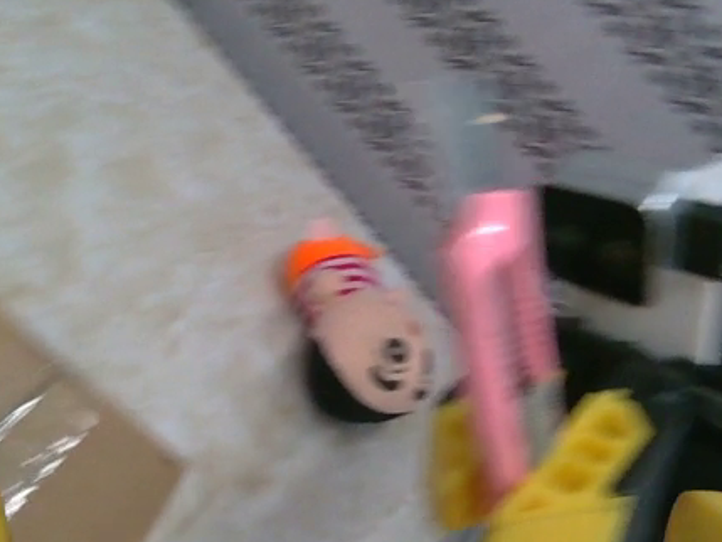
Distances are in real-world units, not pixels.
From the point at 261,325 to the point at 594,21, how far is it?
41.7 centimetres

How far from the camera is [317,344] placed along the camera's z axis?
1.793ft

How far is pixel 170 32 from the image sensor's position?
722mm

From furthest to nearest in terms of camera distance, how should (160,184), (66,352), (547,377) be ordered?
1. (160,184)
2. (66,352)
3. (547,377)

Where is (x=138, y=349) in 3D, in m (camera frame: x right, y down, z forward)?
(-0.163, 0.057, 0.478)

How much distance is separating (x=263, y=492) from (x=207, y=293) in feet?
0.56

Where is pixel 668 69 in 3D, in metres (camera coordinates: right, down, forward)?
(0.280, -0.183, 0.615)

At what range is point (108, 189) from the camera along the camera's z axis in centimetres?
54.1

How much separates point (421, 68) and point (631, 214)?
557 mm

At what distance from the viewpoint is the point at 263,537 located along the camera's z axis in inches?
18.05

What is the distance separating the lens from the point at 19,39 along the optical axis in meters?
0.57

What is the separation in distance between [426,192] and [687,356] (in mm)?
555

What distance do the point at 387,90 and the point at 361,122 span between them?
0.165ft

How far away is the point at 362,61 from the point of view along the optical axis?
2.448 feet

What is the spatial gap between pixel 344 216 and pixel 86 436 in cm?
51.4

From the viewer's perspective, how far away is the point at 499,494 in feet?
0.61

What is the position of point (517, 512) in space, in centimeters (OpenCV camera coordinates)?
(4.3, 6.6, 18.1)

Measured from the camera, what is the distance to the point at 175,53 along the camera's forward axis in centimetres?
70.5

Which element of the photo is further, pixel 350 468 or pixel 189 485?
pixel 350 468

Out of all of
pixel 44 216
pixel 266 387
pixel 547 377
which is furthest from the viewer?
pixel 266 387

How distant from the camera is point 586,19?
2.069 ft

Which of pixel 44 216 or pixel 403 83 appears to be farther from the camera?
pixel 403 83
